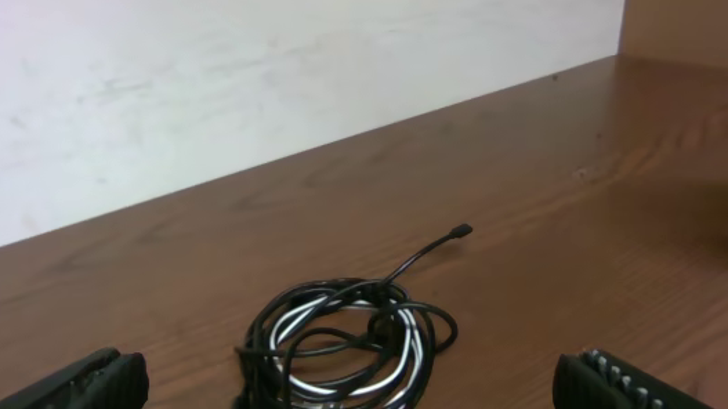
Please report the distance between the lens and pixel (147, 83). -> The camera is 52.5 centimetres from pixel (147, 83).
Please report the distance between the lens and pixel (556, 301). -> The camera is 35.0 centimetres from pixel (556, 301).
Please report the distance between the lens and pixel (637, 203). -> The camera is 46.0 centimetres from pixel (637, 203).
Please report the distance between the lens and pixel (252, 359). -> The camera is 28.8 centimetres from pixel (252, 359).
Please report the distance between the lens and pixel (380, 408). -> The camera is 26.8 centimetres from pixel (380, 408).
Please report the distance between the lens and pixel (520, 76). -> The camera is 84.1 centimetres from pixel (520, 76).
